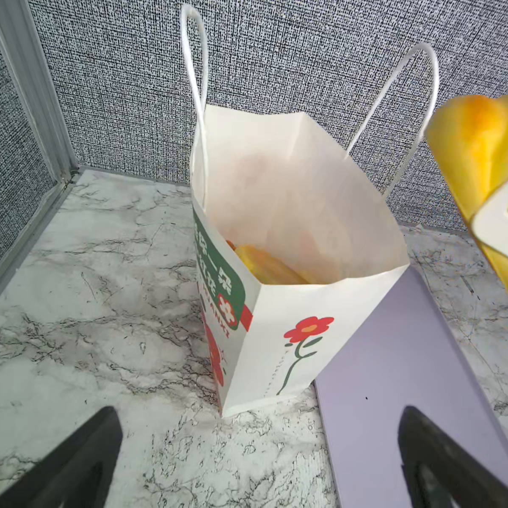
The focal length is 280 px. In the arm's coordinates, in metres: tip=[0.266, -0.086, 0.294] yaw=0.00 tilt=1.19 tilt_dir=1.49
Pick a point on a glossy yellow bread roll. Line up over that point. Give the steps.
Glossy yellow bread roll: at (475, 145)
Where the gripper would land: (200, 489)
Offset right in the picture: about 0.076 m
Offset up in the picture: about 0.081 m
Picture right, in the arm's axes = (cos(yaw), sin(yaw)) = (cos(0.00), sin(0.00)) = (1.000, 0.000)
Picture up, in the arm's axes = (-sin(yaw), cos(yaw)) = (0.000, 1.000)
Move = offset right * picture right + offset up * picture up = 0.076 * (1.000, 0.000) + 0.081 * (0.000, 1.000) = (0.076, 0.081) m
Target = tip + move = (0.266, -0.086) + (0.076, 0.081) = (0.342, -0.005) m
Length of the move = sqrt(0.076^2 + 0.081^2) = 0.111 m
Lined up to begin with (within 0.02 m)? 0.111 >= 0.02, so no
